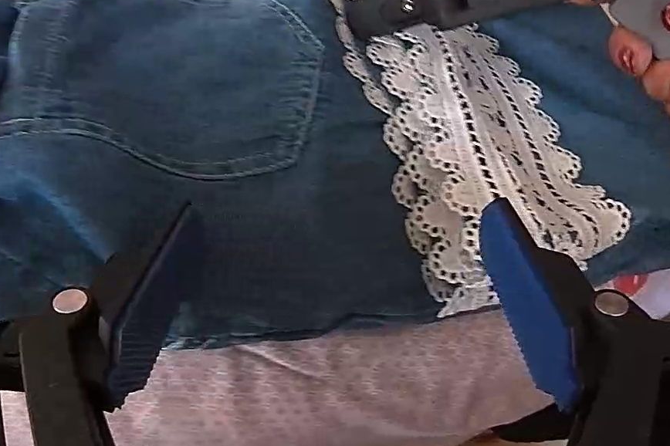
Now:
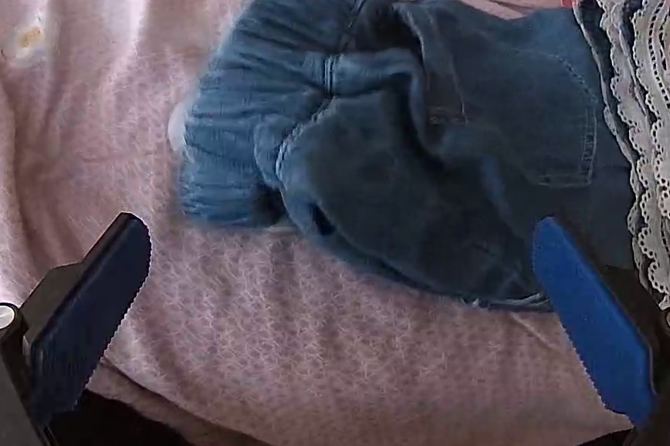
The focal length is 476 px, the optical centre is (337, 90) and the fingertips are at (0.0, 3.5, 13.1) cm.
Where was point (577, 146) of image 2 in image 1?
[281, 111]
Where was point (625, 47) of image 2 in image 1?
out of view
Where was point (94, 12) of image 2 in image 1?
out of view
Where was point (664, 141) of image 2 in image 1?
[433, 70]
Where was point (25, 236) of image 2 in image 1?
out of view
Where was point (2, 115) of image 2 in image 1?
out of view
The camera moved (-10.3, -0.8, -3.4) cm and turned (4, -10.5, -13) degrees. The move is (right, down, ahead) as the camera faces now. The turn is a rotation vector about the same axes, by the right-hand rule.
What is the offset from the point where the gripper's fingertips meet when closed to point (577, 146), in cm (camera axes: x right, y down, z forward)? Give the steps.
In image 1: (281, 111)
Lens distortion: too large to triangulate
Depth ≈ 20.0 cm
Right of the camera ≈ 11.1 cm
Down from the camera ≈ 2.6 cm
From the fingertips = (right, down, depth) - fingertips = (11.1, 2.6, 20.0) - (0.0, 3.5, 13.1) = (11.1, -0.9, 6.9) cm
Would the fingertips close on that exact spot? no
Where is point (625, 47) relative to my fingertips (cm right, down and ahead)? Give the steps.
In image 1: out of view, so can't triangulate
Depth ≈ 24.4 cm
Right of the camera ≈ 17.0 cm
Down from the camera ≈ -2.5 cm
From the fingertips = (right, down, depth) - fingertips = (17.0, -2.5, 24.4) - (0.0, 3.5, 13.1) = (17.0, -6.0, 11.3) cm
Would the fingertips close on that exact spot? no
